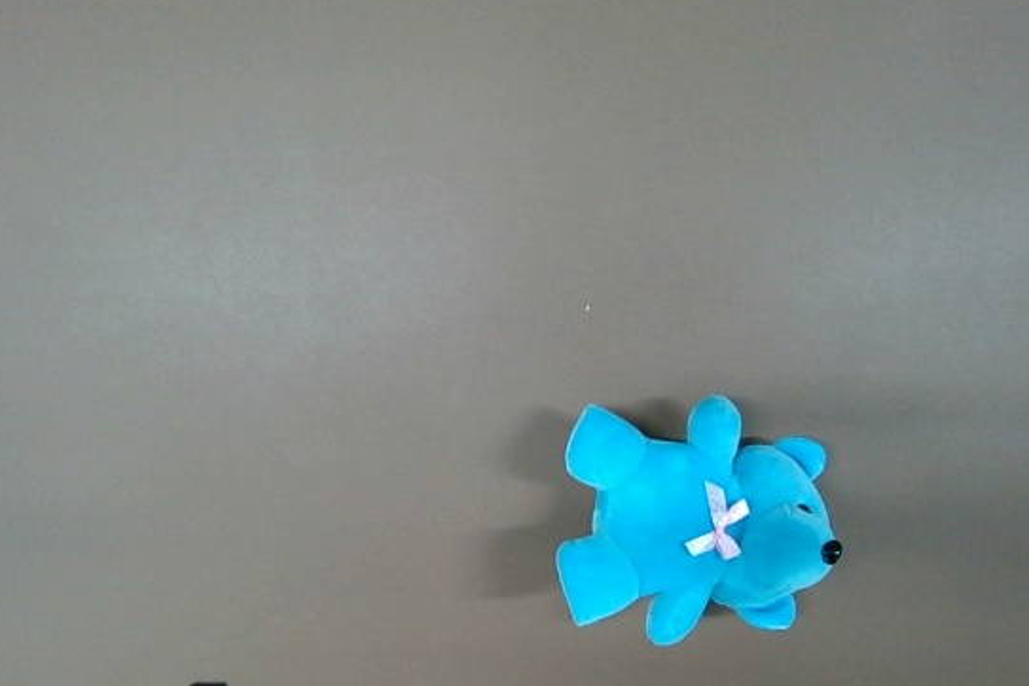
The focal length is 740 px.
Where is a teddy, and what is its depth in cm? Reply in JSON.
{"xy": [704, 520], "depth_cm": 51.2}
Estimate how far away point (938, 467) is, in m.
0.53
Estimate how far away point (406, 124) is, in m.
0.51
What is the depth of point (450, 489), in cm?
55.6
